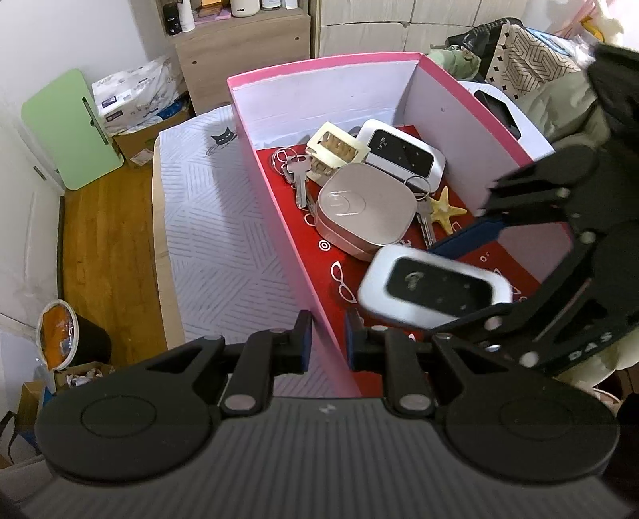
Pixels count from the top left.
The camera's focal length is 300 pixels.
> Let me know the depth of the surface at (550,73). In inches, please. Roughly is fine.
23 in
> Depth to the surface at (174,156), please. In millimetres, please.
319 mm
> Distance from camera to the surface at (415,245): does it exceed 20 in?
no
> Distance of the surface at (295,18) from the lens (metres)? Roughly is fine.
0.78 m
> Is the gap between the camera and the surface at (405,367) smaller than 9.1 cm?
yes
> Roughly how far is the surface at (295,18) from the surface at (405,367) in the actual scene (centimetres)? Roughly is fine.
107 cm
